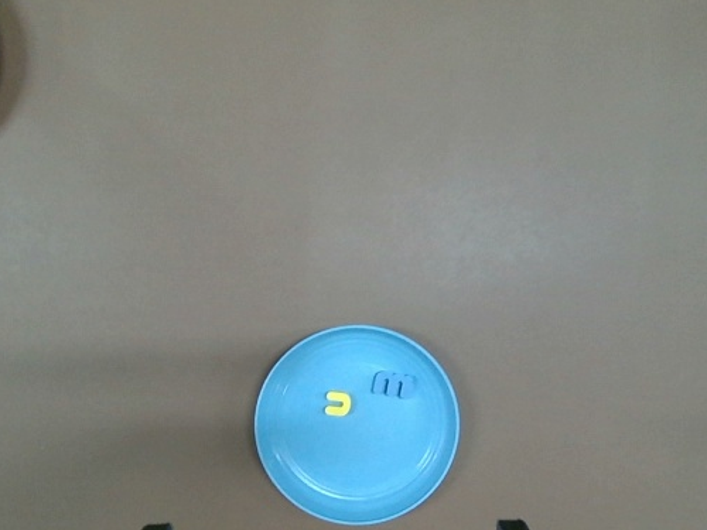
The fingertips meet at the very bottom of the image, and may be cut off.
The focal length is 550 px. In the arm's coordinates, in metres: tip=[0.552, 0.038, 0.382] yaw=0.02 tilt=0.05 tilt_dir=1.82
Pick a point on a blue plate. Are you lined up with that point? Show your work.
Blue plate: at (342, 484)
Going straight down, the gripper lands at: (363, 363)
Gap right in the image ~ -0.022 m
Gap up in the image ~ -0.124 m
Image right, in the arm's axes = (cos(yaw), sin(yaw)) = (cos(0.02), sin(0.02)) = (1.000, 0.020)
Image up, in the arm's axes = (-sin(yaw), cos(yaw)) = (-0.020, 1.000)
Move = gap right * image right + gap up * image up = -0.022 * (1.000, 0.020) + (-0.124) * (-0.020, 1.000) = (-0.020, -0.124) m
New position = tip + move = (0.552, 0.038) + (-0.020, -0.124) = (0.532, -0.086) m
Distance to move = sqrt((-0.020)**2 + (-0.124)**2) = 0.126 m
Lined up (within 0.02 m)? 0.126 >= 0.02, so no
